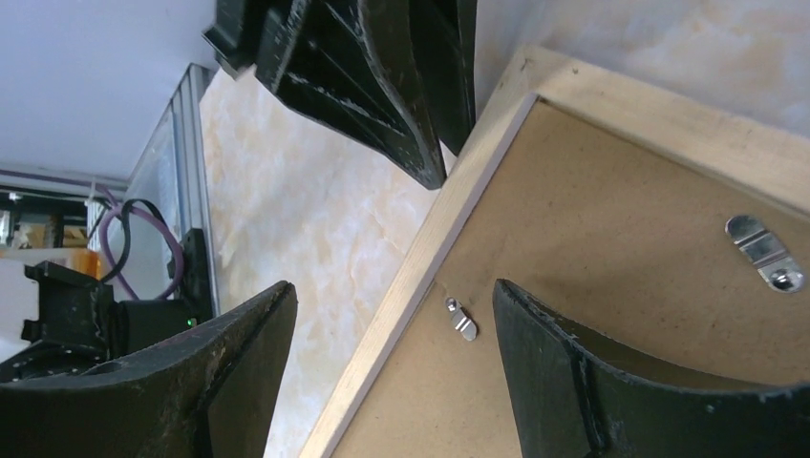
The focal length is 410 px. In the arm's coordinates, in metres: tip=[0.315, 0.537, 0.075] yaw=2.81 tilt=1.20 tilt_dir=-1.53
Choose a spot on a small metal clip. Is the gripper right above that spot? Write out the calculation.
Small metal clip: pixel (757, 242)
Where the gripper would land: (460, 291)
Offset right in the picture: about 0.101 m
Offset up in the picture: about 0.011 m
Picture right, in the arm's axes = (cos(yaw), sin(yaw)) = (cos(2.81), sin(2.81)) = (-0.946, 0.326)
Picture up, in the arm's axes = (-sin(yaw), cos(yaw)) = (-0.326, -0.946)
Move = offset right * picture right + offset up * picture up = 0.101 * (-0.946, 0.326) + 0.011 * (-0.326, -0.946) = (-0.099, 0.023) m
Target = tip + move = (0.315, 0.537) + (-0.099, 0.023) = (0.216, 0.560) m
Length of the move = sqrt((-0.099)^2 + 0.023^2) = 0.102 m
Lined up (within 0.02 m)? 0.102 >= 0.02, so no
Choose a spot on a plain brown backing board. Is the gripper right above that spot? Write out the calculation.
Plain brown backing board: pixel (594, 226)
Where the gripper would land: (460, 291)
Offset right in the picture: about 0.058 m
Offset up in the picture: about 0.021 m
Picture right, in the arm's axes = (cos(yaw), sin(yaw)) = (cos(2.81), sin(2.81)) = (-0.946, 0.326)
Picture up, in the arm's axes = (-sin(yaw), cos(yaw)) = (-0.326, -0.946)
Move = offset right * picture right + offset up * picture up = 0.058 * (-0.946, 0.326) + 0.021 * (-0.326, -0.946) = (-0.062, -0.001) m
Target = tip + move = (0.315, 0.537) + (-0.062, -0.001) = (0.253, 0.536) m
Length of the move = sqrt((-0.062)^2 + (-0.001)^2) = 0.062 m
Lined up (within 0.02 m)? 0.062 >= 0.02, so no
